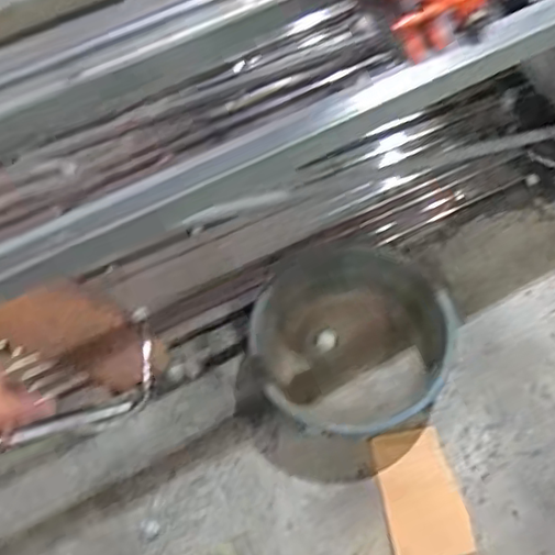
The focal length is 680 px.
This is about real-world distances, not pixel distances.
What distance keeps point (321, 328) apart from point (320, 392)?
0.457 ft

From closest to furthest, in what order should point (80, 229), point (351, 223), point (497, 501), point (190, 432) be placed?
point (80, 229) → point (497, 501) → point (190, 432) → point (351, 223)

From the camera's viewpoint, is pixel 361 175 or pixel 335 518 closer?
pixel 335 518

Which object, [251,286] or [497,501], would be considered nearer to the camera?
[497,501]

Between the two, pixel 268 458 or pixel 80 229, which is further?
pixel 268 458

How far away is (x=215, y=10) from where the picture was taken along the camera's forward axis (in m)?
1.076

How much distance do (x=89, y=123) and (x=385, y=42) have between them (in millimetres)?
764

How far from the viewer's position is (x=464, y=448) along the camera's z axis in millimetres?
1331

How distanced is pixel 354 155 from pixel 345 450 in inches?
28.20

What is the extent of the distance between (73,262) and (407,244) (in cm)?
85.1

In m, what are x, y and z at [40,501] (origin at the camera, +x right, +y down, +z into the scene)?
(-0.473, 0.451, 1.397)

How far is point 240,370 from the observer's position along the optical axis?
1.469 metres

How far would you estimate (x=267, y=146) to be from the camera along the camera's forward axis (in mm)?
944

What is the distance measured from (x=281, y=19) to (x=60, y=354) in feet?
2.800

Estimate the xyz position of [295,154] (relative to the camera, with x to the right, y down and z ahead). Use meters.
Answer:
(0.026, -0.165, 0.947)

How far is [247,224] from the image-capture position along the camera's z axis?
1597 mm

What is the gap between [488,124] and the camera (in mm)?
1670

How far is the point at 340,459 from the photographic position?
1338 millimetres

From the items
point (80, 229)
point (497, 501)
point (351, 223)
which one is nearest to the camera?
point (80, 229)

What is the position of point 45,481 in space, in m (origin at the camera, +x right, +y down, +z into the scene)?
(-0.469, 0.418, 1.420)

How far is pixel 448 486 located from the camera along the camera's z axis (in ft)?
4.180

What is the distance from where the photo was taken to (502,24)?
100.8 centimetres

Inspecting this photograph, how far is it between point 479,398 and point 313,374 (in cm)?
35.5
